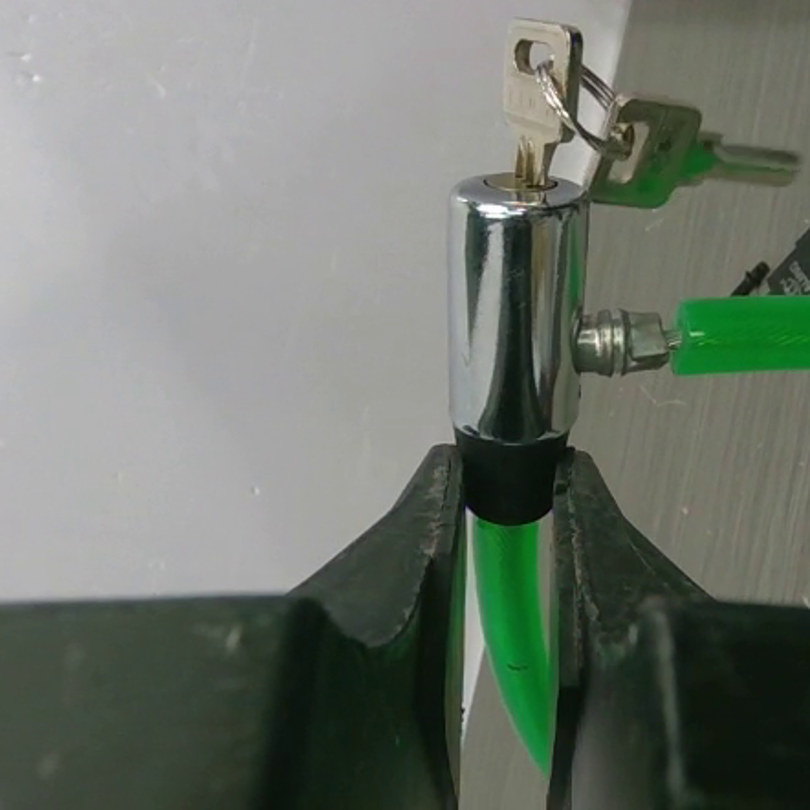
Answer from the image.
**Along the viewing direction, how far away is the chrome cylinder? A rough figure will do.**
roughly 114 millimetres

**For my lab report, what is the width of the chrome cylinder? A rough figure will do.**
roughly 20 millimetres

**So how long's the chrome cylinder? A rough figure will do.**
roughly 41 millimetres

**What depth does the camera see the thin silver key at (x=677, y=154) at? A rough figure will do.**
roughly 124 millimetres

